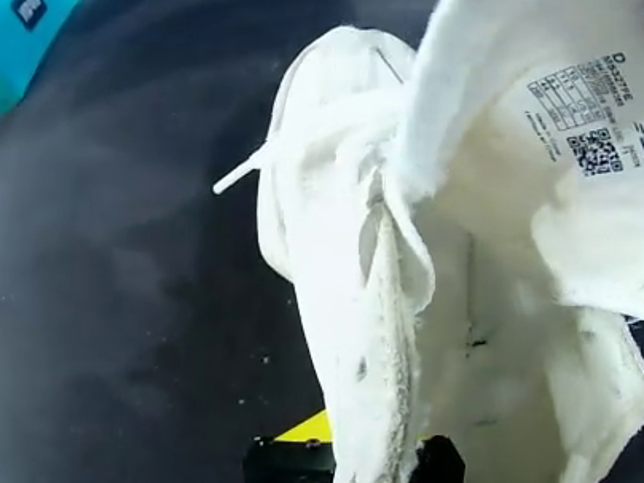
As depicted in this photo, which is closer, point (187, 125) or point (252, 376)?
point (252, 376)

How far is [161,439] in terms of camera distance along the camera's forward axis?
0.145m

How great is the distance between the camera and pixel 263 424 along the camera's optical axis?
14.8 centimetres

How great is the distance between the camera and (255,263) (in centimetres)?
17.2

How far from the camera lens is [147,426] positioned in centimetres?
14.7

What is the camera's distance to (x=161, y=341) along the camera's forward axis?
16.1 centimetres

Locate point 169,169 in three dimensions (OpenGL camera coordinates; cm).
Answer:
(-9.4, 4.6, -19.1)

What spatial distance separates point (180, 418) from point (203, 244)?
3.70 inches

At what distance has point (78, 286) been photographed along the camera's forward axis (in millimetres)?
171

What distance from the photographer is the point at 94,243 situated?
0.179 meters

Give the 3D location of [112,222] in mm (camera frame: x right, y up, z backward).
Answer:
(-132, 15, -182)

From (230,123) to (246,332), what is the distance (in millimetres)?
126

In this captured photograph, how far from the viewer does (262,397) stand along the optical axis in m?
0.152

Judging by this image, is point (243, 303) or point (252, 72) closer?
point (243, 303)

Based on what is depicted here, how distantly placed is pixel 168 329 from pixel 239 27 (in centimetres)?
23.0

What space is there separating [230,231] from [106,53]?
9.70 inches

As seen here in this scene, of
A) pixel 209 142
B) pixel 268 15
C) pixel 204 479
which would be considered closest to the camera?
pixel 204 479

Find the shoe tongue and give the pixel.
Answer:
[614,125]
